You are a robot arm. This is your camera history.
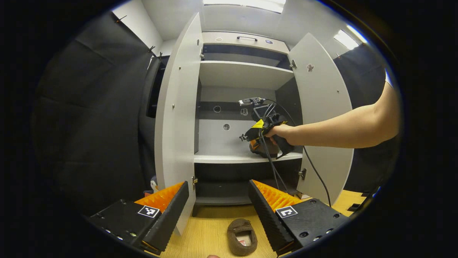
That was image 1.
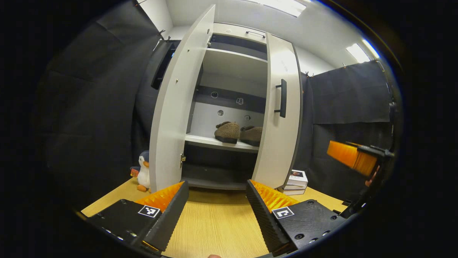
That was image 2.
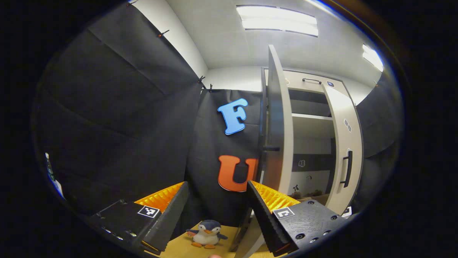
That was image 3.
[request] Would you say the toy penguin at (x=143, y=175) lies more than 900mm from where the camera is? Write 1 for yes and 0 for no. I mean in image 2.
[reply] 0
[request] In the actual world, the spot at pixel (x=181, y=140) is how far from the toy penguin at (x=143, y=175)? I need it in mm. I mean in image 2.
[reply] About 311mm.
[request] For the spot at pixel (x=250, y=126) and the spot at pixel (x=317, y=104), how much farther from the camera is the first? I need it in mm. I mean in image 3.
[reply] About 493mm.
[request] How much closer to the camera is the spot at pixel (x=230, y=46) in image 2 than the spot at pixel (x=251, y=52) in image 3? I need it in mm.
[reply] 1011mm.
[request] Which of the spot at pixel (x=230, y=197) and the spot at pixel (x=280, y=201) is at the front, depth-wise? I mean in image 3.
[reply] The spot at pixel (x=280, y=201).
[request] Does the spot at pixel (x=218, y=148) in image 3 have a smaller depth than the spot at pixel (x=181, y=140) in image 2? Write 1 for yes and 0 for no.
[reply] 0
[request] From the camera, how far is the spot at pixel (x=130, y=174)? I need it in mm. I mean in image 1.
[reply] About 567mm.
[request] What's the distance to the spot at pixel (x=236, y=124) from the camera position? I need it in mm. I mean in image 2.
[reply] About 412mm.
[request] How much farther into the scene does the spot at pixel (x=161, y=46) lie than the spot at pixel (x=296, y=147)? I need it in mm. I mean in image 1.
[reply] About 384mm.
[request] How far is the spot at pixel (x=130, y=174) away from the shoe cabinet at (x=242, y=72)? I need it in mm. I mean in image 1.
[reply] About 959mm.
